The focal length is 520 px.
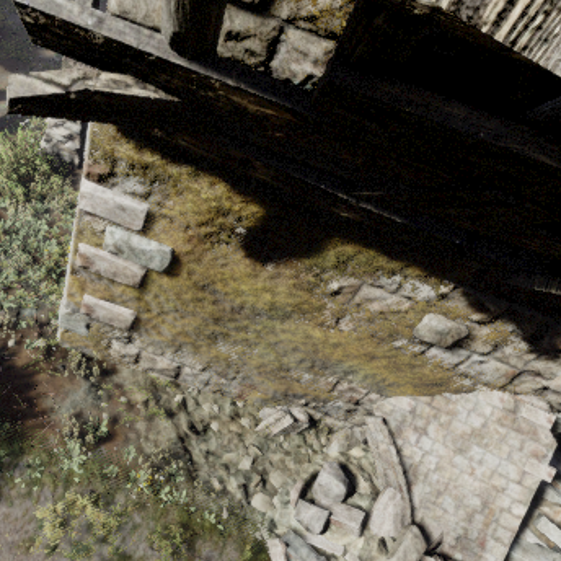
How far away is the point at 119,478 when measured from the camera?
6141 mm

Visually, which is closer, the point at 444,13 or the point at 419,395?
the point at 444,13

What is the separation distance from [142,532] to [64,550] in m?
0.82

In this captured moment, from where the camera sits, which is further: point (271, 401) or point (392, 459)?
point (271, 401)

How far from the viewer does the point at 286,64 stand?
3.72m

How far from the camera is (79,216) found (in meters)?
5.08

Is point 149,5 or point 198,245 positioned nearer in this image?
point 149,5

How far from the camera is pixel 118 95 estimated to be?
2815 mm

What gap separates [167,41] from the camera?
2.52 metres

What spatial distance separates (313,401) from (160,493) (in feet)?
7.11

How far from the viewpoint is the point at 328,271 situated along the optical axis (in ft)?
17.2

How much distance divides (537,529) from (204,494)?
13.2 ft

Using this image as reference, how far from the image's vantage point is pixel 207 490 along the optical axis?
6.44 m

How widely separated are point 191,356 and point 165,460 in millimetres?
1260

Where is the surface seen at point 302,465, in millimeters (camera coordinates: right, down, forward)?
(212, 2301, 7048)

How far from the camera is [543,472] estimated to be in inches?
248

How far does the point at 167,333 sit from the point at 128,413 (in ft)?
3.93

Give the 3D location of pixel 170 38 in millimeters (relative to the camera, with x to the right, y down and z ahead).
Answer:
(-552, -1205, 2420)

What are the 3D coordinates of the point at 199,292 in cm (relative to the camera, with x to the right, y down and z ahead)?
(-92, 11, 572)

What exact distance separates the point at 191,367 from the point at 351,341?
2.15 meters

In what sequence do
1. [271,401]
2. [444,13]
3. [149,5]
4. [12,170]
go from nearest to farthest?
[444,13]
[149,5]
[271,401]
[12,170]

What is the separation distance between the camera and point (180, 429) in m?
6.79

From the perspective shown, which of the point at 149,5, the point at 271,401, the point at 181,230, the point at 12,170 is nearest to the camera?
the point at 149,5
